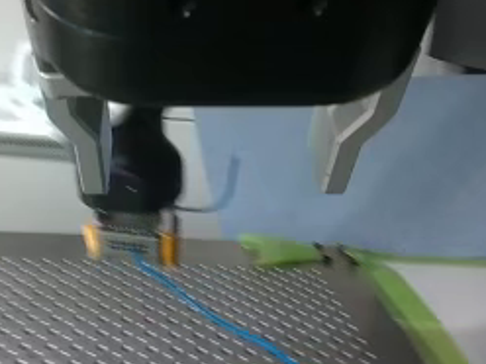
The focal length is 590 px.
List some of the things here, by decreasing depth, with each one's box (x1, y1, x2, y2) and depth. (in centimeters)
- gray cable: [172, 155, 241, 213], 85.5 cm
- green tape: [239, 235, 323, 266], 65.0 cm
- yellow connector: [82, 223, 102, 260], 41.8 cm
- yellow connector: [159, 233, 178, 266], 41.2 cm

